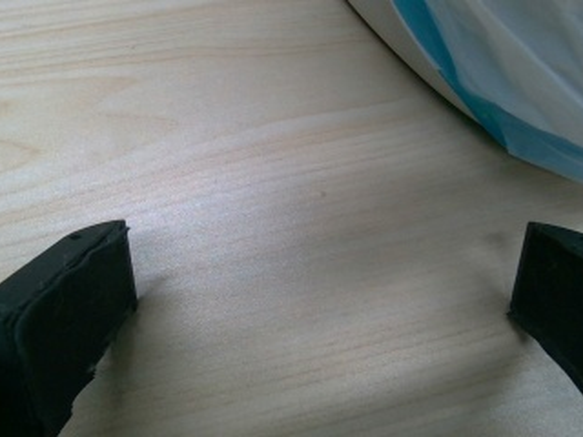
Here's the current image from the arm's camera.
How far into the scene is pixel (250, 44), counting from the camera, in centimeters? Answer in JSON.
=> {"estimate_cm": 13.2}
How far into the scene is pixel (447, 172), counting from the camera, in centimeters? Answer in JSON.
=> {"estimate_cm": 11.2}
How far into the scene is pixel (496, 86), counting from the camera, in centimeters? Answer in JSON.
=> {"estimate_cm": 8.4}
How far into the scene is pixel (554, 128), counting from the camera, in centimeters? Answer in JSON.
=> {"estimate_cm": 8.1}
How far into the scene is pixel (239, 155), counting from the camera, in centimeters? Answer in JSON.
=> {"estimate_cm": 11.2}
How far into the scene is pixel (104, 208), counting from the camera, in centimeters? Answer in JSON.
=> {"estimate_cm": 10.3}
